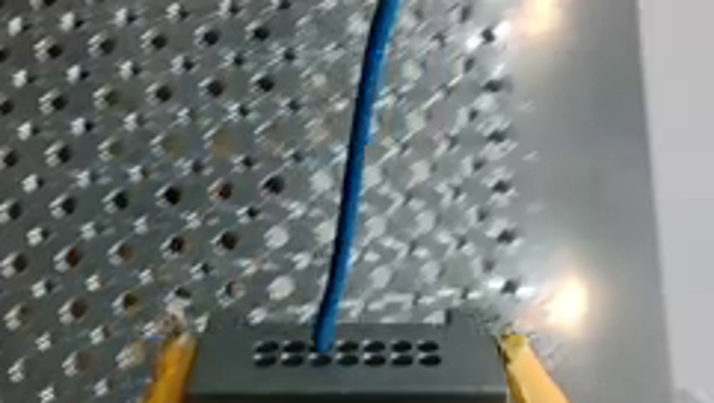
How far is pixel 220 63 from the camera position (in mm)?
349

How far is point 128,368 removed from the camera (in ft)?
1.11

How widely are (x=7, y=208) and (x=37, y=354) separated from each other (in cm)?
5.7

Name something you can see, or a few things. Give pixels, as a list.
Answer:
- grey connector [345, 362]
- blue cable [368, 114]

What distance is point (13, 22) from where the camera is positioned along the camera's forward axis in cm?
34.2

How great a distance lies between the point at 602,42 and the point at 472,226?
0.09 m

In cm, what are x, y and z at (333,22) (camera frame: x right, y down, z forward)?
(-0.9, -7.0, 35.3)

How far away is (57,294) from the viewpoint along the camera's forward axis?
1.107 ft

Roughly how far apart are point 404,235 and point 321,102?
6.2cm

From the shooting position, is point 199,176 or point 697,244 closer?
point 199,176

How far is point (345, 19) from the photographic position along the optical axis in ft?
1.16

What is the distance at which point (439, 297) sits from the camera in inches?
13.82

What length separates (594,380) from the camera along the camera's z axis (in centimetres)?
35.5

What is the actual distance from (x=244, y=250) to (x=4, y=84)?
0.364ft

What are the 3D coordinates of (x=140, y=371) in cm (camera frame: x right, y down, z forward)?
(-8.3, 6.6, 33.8)

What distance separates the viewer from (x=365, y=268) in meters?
0.35
